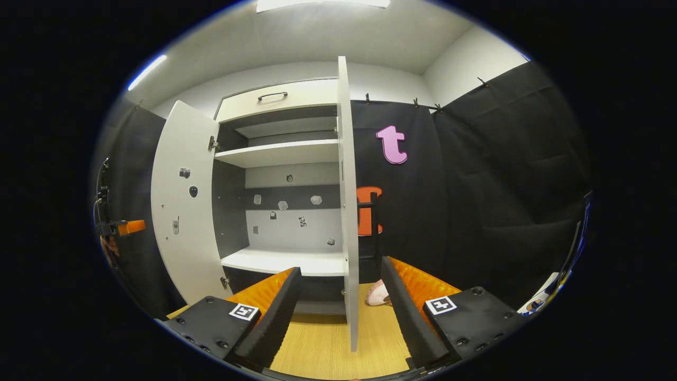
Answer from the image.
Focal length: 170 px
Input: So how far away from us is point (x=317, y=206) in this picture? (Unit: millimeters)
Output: About 834 millimeters
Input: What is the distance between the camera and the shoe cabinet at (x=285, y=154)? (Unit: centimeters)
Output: About 59.2 centimeters
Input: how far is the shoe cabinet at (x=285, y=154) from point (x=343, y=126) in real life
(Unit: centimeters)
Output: About 40.9 centimeters
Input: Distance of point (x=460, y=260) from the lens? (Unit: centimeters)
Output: About 80.0 centimeters
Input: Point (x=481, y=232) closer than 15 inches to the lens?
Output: No
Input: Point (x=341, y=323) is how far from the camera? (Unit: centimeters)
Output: About 59.3 centimeters
